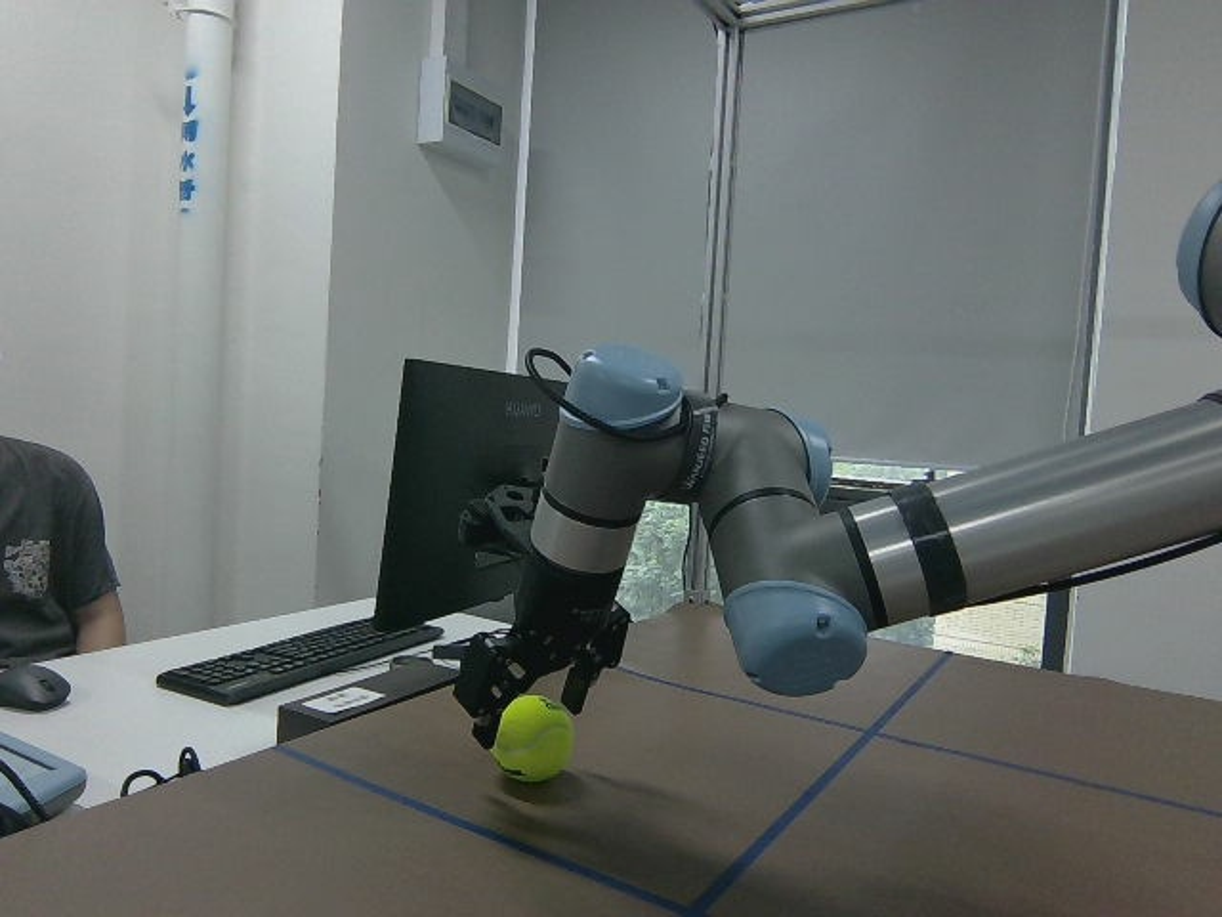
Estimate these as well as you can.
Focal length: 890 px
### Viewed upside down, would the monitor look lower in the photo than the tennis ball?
yes

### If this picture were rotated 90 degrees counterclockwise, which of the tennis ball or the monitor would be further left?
the monitor

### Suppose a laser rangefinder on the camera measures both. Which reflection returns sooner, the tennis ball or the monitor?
the tennis ball

